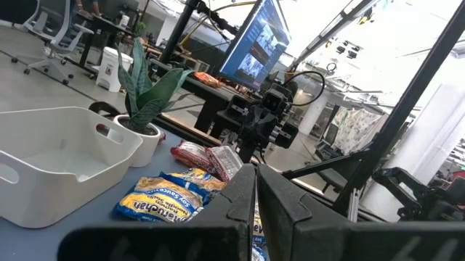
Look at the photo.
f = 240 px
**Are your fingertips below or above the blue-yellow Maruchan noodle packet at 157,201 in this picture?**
above

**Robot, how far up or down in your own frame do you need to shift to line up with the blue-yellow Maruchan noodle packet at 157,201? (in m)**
down by 0.166 metres

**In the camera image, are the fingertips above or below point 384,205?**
above

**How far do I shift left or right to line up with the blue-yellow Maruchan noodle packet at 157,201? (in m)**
left by 0.129 metres

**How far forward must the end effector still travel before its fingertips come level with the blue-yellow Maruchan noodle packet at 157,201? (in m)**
0.204 metres

